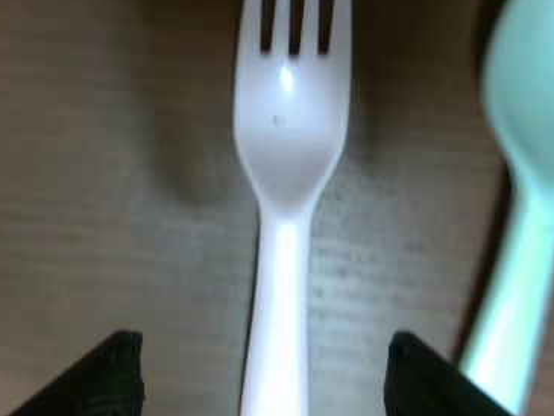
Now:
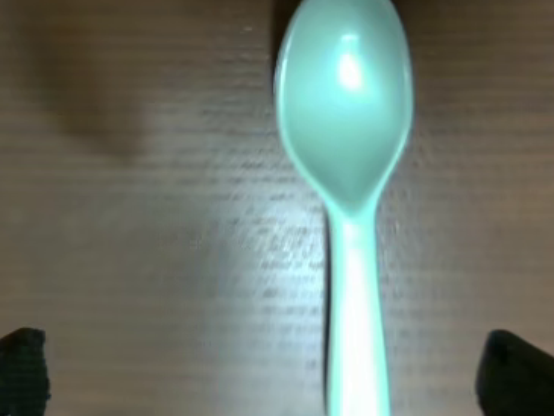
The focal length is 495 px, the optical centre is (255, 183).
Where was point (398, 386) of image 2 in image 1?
[529, 397]
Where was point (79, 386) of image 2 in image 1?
[171, 359]
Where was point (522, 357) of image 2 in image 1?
on the gripper
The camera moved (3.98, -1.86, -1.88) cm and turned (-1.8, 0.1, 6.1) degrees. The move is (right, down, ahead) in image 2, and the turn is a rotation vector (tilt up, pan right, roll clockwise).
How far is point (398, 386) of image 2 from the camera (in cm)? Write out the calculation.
Match in image 1: (529, 397)
Lens distortion: small
Without the rotation = (529, 397) rotated by (1.8, -0.1, -6.1) degrees = (545, 349)
Parallax in x = 545 - 398 = 147 px
Pixels from centre = 545 - 255 = 290 px
Depth = (focal length * move right - pixels from centre * move ahead) / parallax = (495 * 3.98 - 290 * (-1.88)) / 147 = (1970.1 - (-545.2)) / 147 = 2515.3 / 147 = 17.1 cm
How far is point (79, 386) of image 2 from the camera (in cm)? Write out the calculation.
Match in image 1: (171, 359)
Lens distortion: small
Without the rotation = (171, 359) rotated by (1.8, -0.1, -6.1) degrees = (189, 350)
Parallax in x = 189 - 79 = 110 px
Pixels from centre = 189 - 255 = -66 px
Depth = (focal length * move right - pixels from centre * move ahead) / parallax = (495 * 3.98 - (-66) * (-1.88)) / 110 = (1970.1 - 124.08) / 110 = 1846.02 / 110 = 16.8 cm
